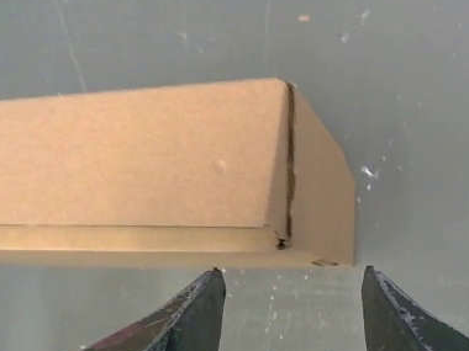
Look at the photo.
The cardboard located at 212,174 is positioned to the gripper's left.
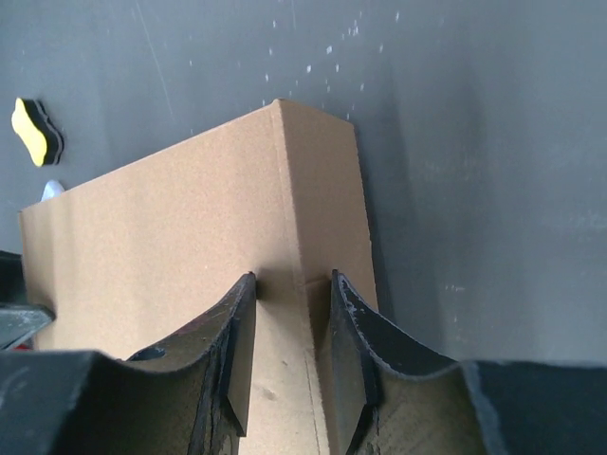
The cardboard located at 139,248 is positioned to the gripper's left.
